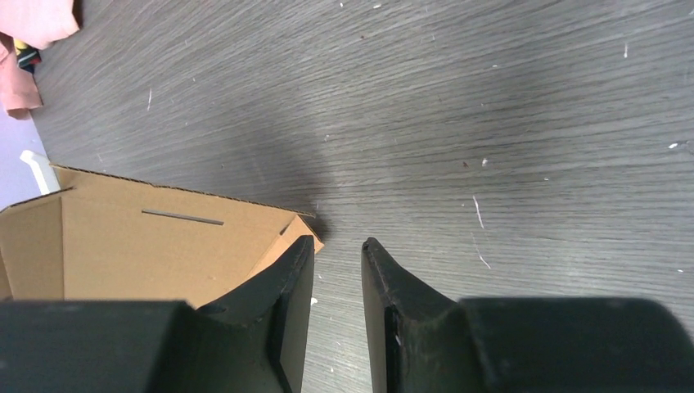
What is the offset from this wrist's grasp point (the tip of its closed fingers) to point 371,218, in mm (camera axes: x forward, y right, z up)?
(64, 21, 8)

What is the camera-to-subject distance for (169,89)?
30.5 cm

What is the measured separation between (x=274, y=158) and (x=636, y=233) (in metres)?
0.203

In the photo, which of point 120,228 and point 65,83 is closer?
point 120,228

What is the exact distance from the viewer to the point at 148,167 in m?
0.378

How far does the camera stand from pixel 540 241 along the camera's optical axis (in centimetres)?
15.9

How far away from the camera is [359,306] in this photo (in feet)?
0.799

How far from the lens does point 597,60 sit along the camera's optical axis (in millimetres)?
127

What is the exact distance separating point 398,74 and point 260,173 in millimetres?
133

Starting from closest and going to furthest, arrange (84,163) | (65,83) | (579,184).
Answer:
(579,184) → (65,83) → (84,163)

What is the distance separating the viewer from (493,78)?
0.150m

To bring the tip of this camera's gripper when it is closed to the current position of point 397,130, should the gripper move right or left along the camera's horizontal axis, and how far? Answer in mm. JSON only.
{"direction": "right", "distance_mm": 32}

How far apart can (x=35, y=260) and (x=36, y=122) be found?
0.538 m

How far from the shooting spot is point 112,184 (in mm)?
188

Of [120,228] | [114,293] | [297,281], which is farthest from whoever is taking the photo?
[114,293]

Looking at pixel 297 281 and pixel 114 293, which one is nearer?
pixel 297 281

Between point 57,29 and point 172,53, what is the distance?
20.6 cm

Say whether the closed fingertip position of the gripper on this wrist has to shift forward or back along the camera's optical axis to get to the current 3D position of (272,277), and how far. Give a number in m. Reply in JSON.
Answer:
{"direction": "back", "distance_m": 0.053}

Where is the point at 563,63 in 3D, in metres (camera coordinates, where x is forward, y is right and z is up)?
(0.133, 0.084, 0.052)

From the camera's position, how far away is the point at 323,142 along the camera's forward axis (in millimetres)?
218

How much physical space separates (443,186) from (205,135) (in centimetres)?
20.8

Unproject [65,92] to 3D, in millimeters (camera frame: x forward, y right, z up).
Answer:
(461, -366, 144)

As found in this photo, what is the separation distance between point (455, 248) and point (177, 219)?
0.542ft

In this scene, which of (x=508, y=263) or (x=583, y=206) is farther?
(x=508, y=263)

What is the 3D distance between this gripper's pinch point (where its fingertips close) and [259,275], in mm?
54

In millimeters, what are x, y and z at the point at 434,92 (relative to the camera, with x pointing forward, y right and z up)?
(167, 44, 51)

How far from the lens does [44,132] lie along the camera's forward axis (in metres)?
0.574
